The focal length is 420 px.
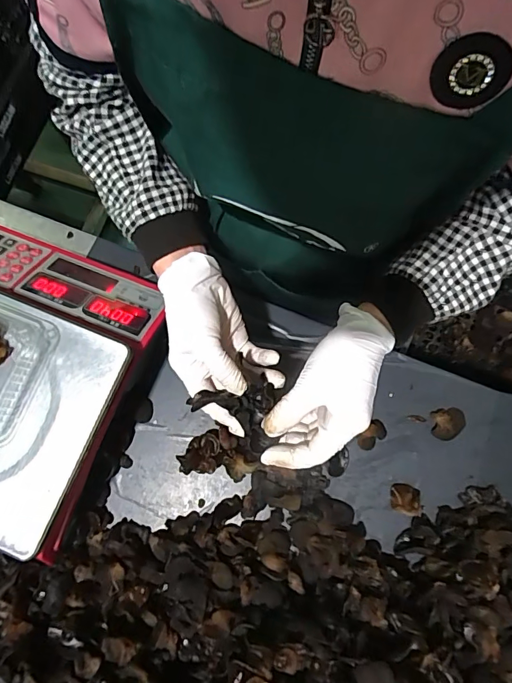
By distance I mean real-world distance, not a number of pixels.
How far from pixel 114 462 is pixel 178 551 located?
0.413 feet

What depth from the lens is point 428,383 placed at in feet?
1.680

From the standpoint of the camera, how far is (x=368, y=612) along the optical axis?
0.409 meters

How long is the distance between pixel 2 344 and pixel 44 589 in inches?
9.98

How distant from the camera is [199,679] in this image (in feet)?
1.299

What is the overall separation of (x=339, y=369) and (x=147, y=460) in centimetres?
28.3

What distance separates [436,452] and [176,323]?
341 millimetres

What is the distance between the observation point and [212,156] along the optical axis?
28.1cm

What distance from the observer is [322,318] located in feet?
1.672

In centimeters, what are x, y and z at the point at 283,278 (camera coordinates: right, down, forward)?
(3.1, -7.0, 47.2)

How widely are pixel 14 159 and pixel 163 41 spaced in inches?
28.26

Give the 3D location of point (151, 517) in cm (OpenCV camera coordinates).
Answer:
(-12.1, 20.5, 49.5)

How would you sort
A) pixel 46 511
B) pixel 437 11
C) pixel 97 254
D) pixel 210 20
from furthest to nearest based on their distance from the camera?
pixel 97 254
pixel 46 511
pixel 210 20
pixel 437 11

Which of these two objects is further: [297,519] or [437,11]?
[297,519]

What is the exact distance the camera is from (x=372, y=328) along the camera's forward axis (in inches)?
13.61

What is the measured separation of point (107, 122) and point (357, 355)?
0.941ft

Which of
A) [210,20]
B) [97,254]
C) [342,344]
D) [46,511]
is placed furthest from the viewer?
[97,254]

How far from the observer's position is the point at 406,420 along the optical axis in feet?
1.651

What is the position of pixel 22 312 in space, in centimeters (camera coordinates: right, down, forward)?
(-24.3, -3.0, 44.2)

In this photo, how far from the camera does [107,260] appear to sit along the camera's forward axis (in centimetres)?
56.4

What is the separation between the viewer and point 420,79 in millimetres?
201

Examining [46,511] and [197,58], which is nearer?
[197,58]
